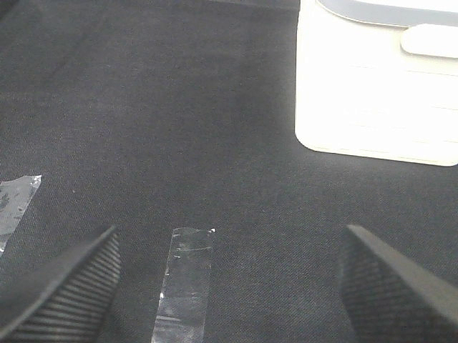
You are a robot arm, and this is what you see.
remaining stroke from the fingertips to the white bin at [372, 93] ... 0.258 m
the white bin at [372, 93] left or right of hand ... Right
